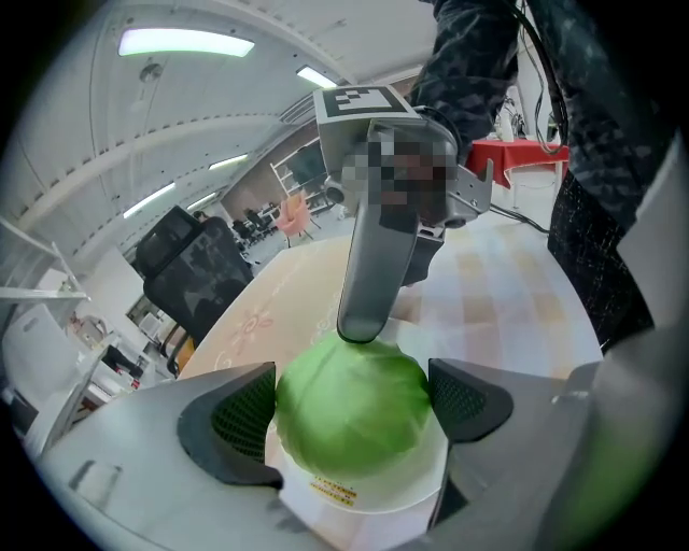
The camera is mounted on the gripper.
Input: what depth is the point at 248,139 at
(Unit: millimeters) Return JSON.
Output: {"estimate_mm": 2899}
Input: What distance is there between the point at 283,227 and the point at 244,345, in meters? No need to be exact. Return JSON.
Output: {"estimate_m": 3.01}
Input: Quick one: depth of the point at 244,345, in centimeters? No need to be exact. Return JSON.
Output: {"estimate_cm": 21}
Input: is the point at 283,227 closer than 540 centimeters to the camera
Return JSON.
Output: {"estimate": true}
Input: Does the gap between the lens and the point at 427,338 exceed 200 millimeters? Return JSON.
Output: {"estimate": false}
